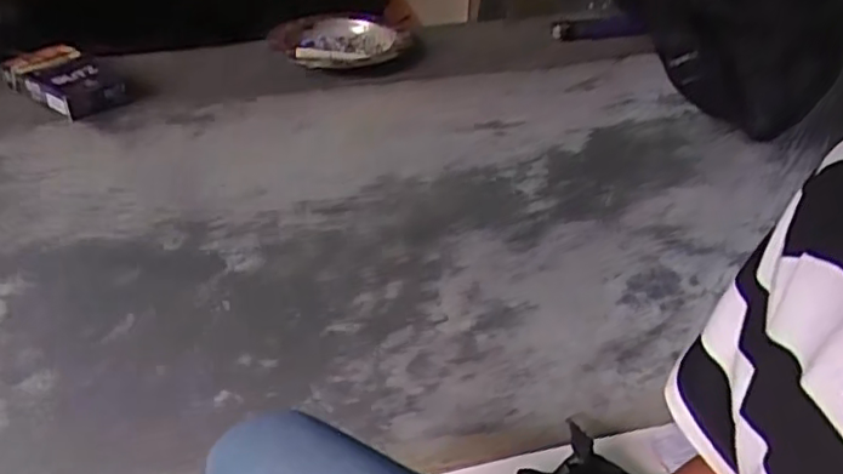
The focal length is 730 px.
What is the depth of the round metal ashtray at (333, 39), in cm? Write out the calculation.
Edge pixels: (269, 40), (413, 40)
True size ≈ 12.6 cm
Apparent size = 413 - 269 = 144 px
Distance from the camera = focal length * true size / apparent size = 730 * 12.6 / 144 = 63.9 cm
